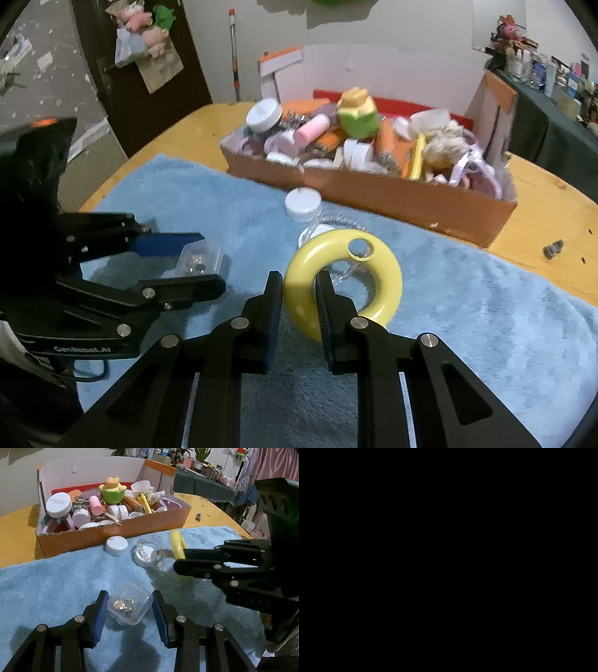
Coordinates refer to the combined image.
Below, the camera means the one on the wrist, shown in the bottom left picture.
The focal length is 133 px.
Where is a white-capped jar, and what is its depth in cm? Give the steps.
Location: (116, 545)
Opposite edges: (106, 543), (127, 548)
Size in the image = √((127 - 106)² + (548 - 543)²) = 22 px
Actual size ≈ 3.1 cm
Depth = focal length × actual size / size in the image = 133 × 3.1 / 22 = 18.7 cm
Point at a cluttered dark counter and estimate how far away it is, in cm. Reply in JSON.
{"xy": [198, 481], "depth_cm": 69.8}
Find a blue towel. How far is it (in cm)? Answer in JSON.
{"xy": [42, 594], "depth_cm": 13.2}
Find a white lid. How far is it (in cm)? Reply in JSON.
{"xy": [147, 555], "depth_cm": 17.9}
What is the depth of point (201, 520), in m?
0.33
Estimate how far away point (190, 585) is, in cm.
17.0
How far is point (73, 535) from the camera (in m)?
0.16
